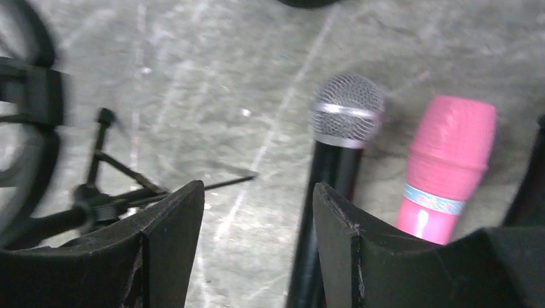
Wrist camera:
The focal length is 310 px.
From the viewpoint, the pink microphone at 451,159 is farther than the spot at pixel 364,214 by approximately 7.9 cm.
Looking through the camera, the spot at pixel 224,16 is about 26.1 cm away.
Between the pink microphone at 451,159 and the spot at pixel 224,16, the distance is 20.9 cm.
